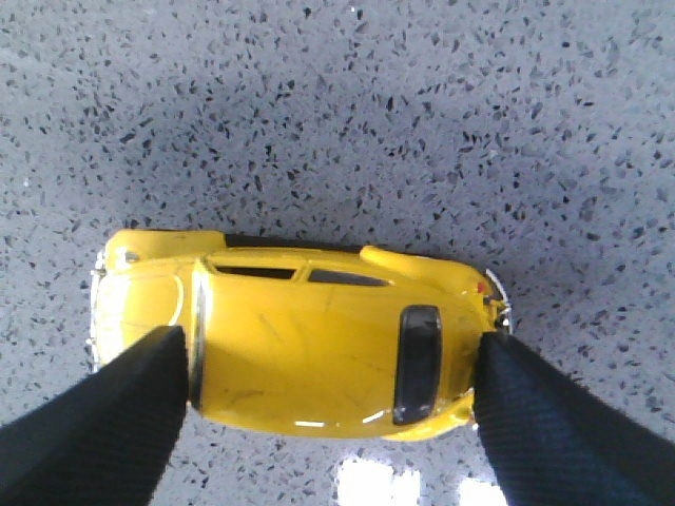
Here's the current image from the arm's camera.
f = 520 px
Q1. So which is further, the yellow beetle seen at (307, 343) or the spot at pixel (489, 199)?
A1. spot at pixel (489, 199)

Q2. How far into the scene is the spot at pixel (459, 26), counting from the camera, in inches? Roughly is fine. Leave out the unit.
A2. 5

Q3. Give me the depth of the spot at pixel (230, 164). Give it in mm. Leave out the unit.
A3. 151

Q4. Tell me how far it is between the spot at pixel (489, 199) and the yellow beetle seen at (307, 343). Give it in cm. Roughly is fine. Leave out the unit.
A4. 7

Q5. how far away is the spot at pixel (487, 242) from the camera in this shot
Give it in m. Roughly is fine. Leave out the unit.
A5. 0.14

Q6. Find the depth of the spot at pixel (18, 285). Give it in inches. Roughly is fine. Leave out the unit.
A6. 6

